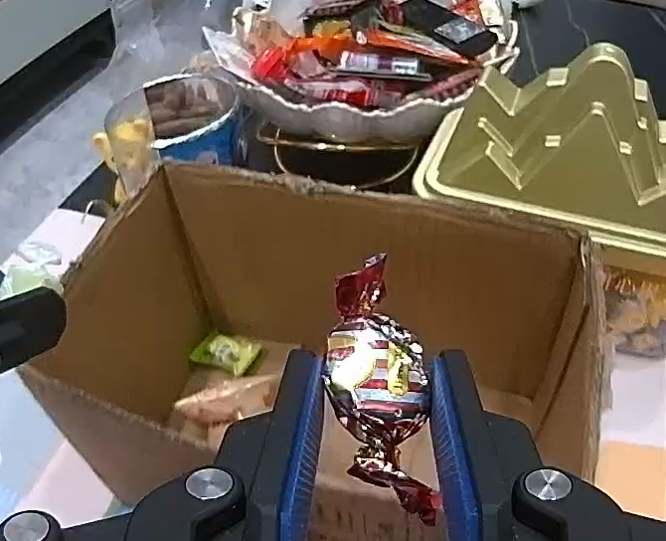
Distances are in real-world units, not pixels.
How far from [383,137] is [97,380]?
29.2cm

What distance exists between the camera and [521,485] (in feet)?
0.26

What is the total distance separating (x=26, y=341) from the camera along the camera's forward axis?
153 millimetres

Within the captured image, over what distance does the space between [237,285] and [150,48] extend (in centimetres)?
29.5

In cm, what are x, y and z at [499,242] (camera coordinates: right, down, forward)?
(8.1, -1.3, 29.0)

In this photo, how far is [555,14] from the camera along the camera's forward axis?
0.83 metres

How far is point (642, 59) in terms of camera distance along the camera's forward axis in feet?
2.39

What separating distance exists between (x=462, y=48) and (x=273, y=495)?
18.88 inches

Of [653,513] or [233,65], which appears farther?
[233,65]

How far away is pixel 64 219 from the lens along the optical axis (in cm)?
54.9

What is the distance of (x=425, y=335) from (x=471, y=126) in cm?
13.4

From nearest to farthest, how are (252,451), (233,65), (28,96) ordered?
1. (252,451)
2. (233,65)
3. (28,96)

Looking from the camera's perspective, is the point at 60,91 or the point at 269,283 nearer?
the point at 269,283

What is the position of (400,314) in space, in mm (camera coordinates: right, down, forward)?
(38, 26, 352)

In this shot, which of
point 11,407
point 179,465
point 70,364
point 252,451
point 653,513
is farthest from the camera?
point 11,407

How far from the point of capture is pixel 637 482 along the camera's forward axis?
0.33 meters

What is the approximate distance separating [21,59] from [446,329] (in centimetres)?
146.5

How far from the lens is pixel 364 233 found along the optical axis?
31.5cm

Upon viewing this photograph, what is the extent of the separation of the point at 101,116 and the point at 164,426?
135.9cm

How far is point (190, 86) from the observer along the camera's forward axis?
0.44 meters

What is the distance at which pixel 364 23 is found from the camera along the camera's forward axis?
1.856ft

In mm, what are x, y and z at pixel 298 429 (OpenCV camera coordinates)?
(-6, 26, 99)

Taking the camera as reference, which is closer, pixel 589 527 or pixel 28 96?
pixel 589 527
